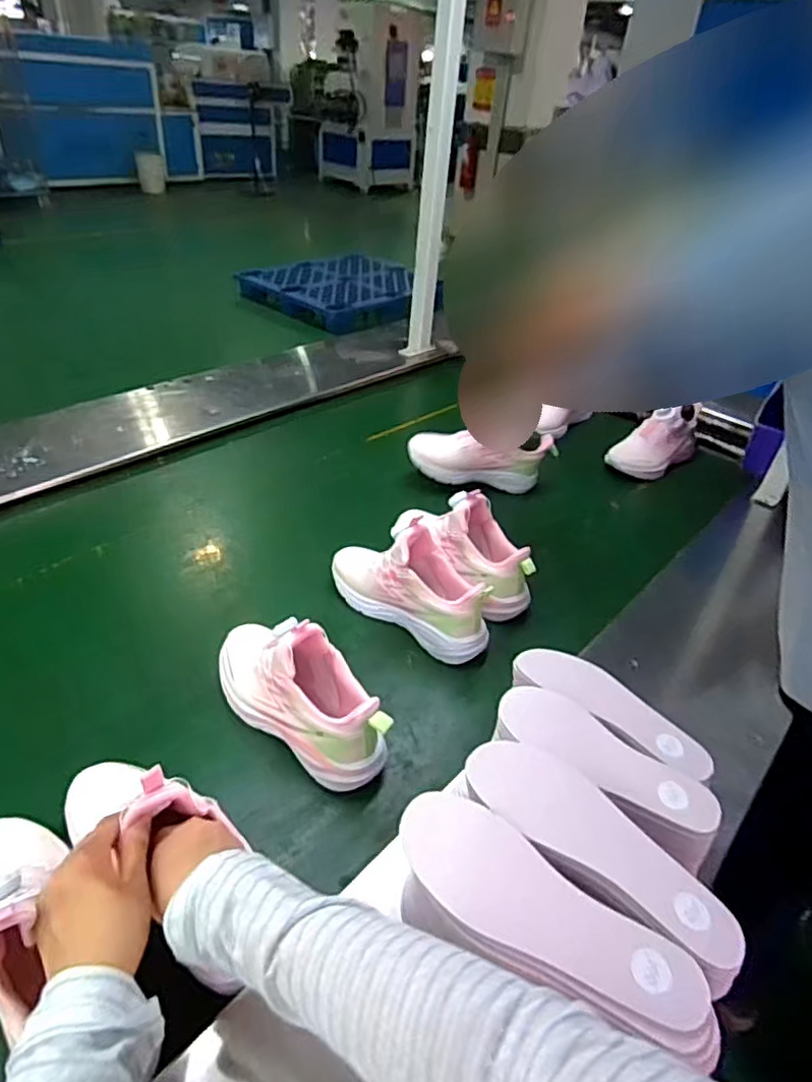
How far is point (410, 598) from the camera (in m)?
0.787
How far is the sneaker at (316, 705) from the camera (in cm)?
68.5
